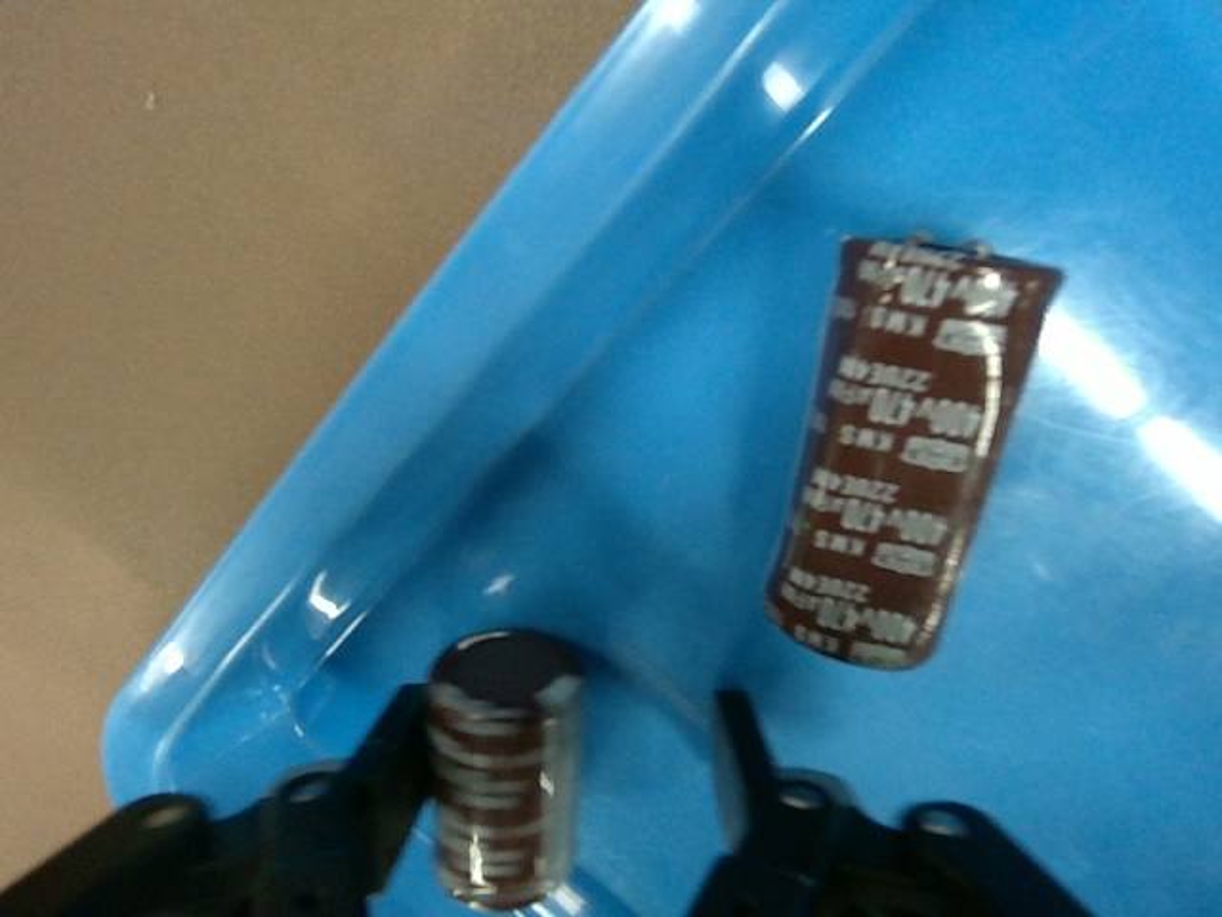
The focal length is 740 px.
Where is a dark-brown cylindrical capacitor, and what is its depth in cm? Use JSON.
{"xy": [930, 335], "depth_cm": 9.4}
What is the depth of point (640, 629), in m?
0.147
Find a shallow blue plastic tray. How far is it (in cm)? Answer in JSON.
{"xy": [562, 453], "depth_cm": 13.7}
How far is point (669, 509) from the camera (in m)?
0.138
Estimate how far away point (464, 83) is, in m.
0.121
